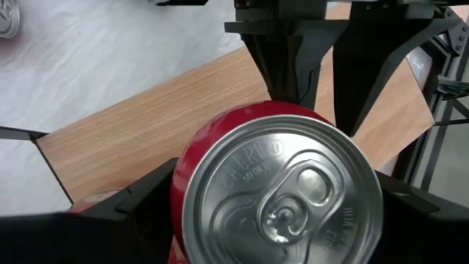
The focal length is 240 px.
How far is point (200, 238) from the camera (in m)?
0.067
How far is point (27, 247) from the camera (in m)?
0.035
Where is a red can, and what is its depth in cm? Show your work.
Position in the image: (258, 171)
Opposite edges: (172, 182), (376, 181)
Span in pixels = √((376 − 172)² + (182 − 181)²) = 204 px
Physical span ≈ 6.4 cm
Distance from the camera = focal length × physical span / span in pixels = 240 × 6.4 / 204 = 7.5 cm
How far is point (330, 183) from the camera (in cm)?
7.2
